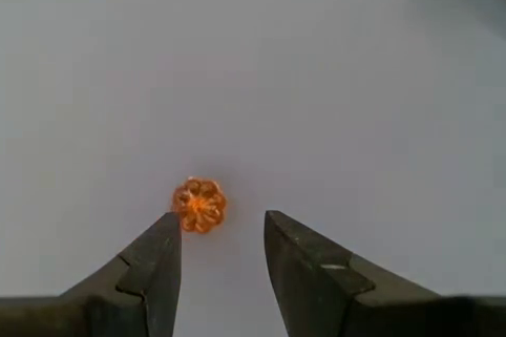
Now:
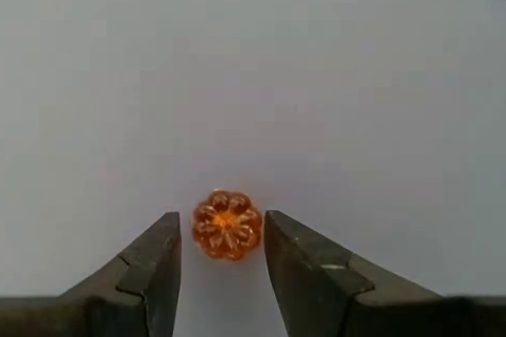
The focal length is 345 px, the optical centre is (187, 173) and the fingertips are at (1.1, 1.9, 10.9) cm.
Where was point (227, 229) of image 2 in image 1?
[198, 210]
